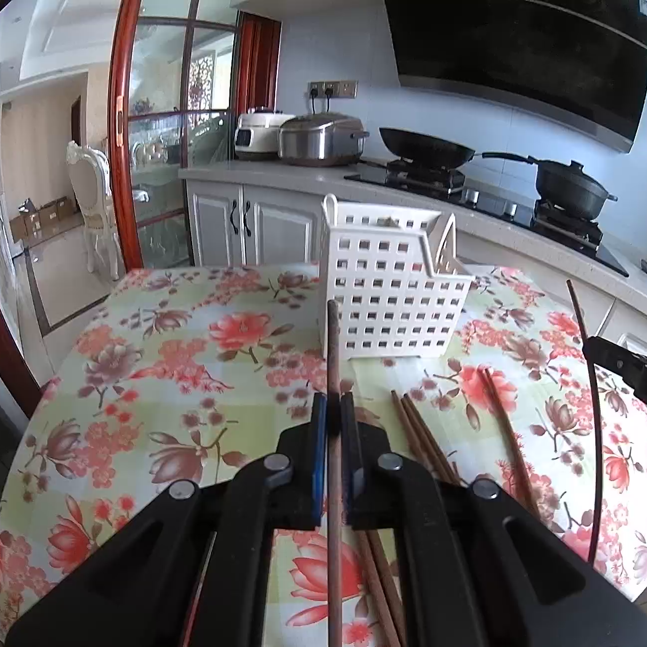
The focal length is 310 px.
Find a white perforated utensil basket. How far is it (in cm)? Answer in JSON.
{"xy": [394, 274], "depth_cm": 26.9}
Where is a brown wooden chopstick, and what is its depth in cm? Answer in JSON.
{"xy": [518, 466], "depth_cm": 22.4}
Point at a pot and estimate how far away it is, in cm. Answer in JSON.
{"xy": [325, 138], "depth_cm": 93.5}
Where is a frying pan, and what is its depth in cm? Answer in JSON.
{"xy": [430, 151], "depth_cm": 73.0}
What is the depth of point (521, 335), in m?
0.40
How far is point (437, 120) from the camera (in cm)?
96.7
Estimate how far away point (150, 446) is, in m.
0.22
